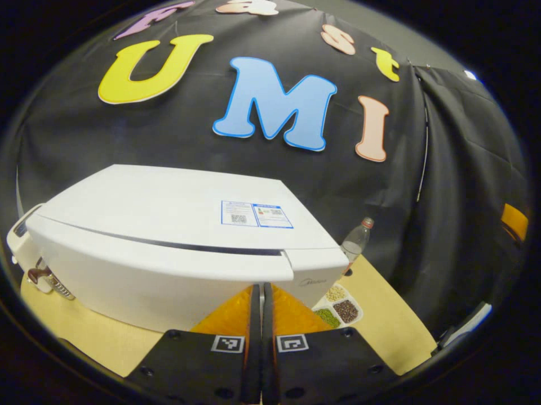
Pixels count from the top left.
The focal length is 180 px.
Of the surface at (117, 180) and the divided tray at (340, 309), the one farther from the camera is the divided tray at (340, 309).
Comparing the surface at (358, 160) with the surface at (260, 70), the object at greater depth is the surface at (358, 160).
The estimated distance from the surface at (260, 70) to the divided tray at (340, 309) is 79 cm.
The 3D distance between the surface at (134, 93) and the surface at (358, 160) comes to 78 cm.
